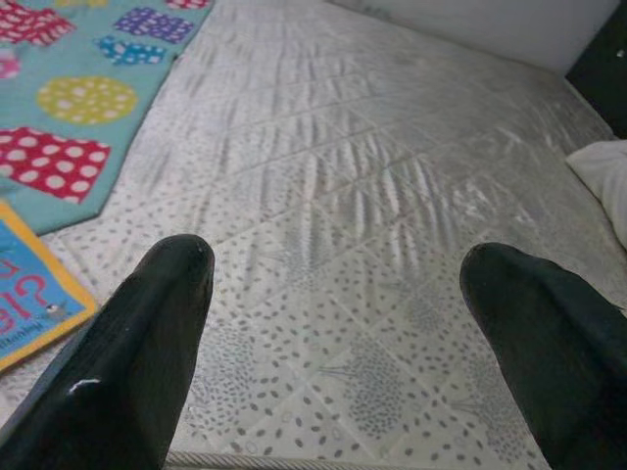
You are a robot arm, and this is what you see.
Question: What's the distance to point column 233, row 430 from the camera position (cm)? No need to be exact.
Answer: 34

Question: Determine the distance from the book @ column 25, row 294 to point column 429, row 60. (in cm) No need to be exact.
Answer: 117

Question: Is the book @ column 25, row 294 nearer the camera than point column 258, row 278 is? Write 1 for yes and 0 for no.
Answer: 1

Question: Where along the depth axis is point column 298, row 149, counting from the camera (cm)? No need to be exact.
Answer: 65

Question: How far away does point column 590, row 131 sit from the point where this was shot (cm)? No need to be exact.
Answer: 116

